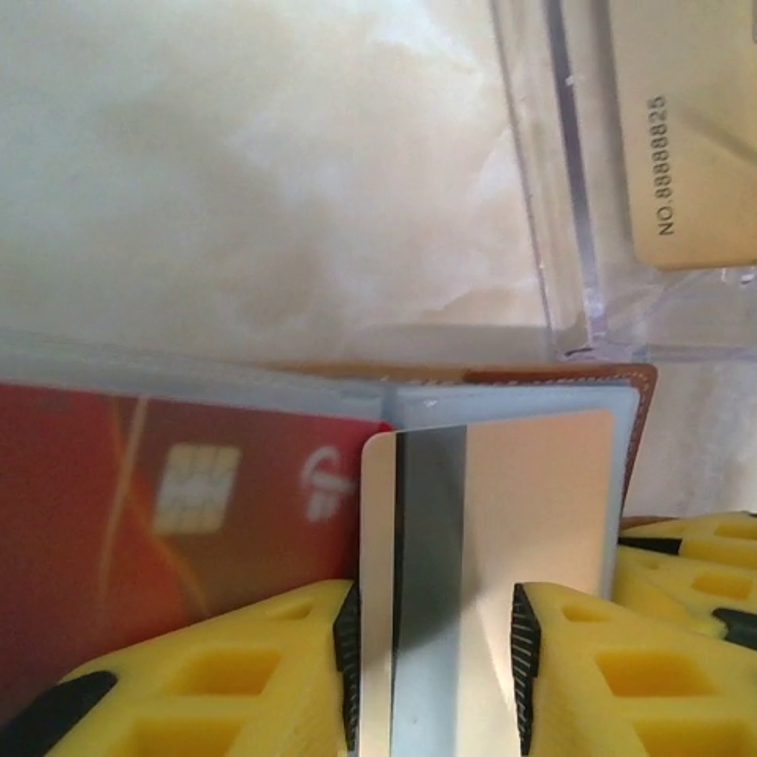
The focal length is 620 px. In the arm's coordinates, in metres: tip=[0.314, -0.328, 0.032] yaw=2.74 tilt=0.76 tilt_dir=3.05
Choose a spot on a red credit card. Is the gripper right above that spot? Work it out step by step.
Red credit card: pixel (109, 521)
Where the gripper would land: (430, 604)
Gap right in the image ≈ -0.041 m
Gap up in the image ≈ 0.025 m
Image right, in the arm's axes = (cos(yaw), sin(yaw)) = (cos(2.74), sin(2.74)) = (-0.920, 0.391)
Image up, in the arm's axes = (-sin(yaw), cos(yaw)) = (-0.391, -0.920)
Move = gap right × image right + gap up × image up = -0.041 × (-0.920, 0.391) + 0.025 × (-0.391, -0.920) = (0.028, -0.039) m
Target = tip + move = (0.314, -0.328) + (0.028, -0.039) = (0.342, -0.367) m
Distance to move = √(0.028² + (-0.039)²) = 0.048 m
Lined up (within 0.02 m)? 0.048 ≥ 0.02, so no
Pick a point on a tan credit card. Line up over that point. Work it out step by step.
Tan credit card: pixel (713, 87)
Where the gripper would land: (430, 604)
Gap right in the image ≈ 0.051 m
Gap up in the image ≈ 0.078 m
Image right, in the arm's axes = (cos(yaw), sin(yaw)) = (cos(2.74), sin(2.74)) = (-0.920, 0.391)
Image up, in the arm's axes = (-sin(yaw), cos(yaw)) = (-0.391, -0.920)
Move = gap right × image right + gap up × image up = 0.051 × (-0.920, 0.391) + 0.078 × (-0.391, -0.920) = (-0.077, -0.052) m
Target = tip + move = (0.314, -0.328) + (-0.077, -0.052) = (0.237, -0.380) m
Distance to move = √((-0.077)² + (-0.052)²) = 0.093 m
Lined up before moving (within 0.02 m)? 0.093 ≥ 0.02, so no
